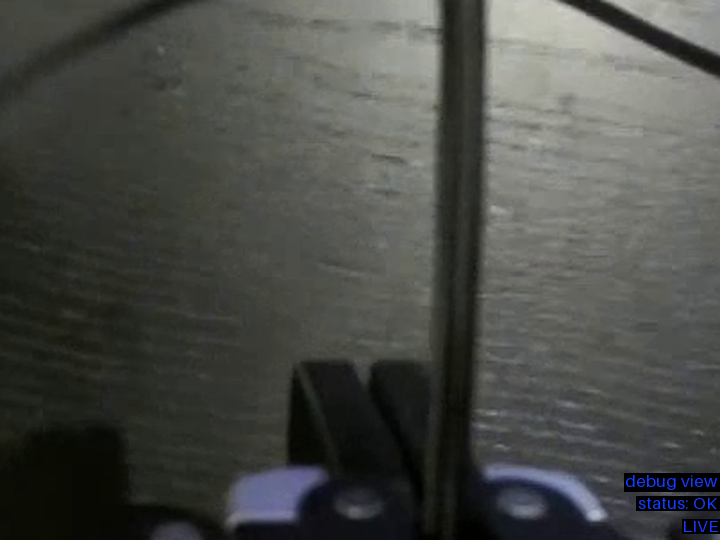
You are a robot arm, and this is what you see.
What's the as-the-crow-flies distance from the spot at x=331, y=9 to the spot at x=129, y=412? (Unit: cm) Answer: 9.3 cm
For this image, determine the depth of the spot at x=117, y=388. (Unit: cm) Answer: 27.0 cm
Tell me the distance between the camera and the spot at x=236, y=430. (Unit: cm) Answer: 27.6 cm
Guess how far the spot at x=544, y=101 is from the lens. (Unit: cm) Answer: 28.3 cm
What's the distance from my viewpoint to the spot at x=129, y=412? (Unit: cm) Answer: 27.1 cm
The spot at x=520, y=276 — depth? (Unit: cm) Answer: 28.5 cm
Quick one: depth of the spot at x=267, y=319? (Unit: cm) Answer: 27.5 cm
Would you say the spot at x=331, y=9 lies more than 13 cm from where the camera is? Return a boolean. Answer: true
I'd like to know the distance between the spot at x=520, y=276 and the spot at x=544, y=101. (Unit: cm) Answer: 3.6 cm
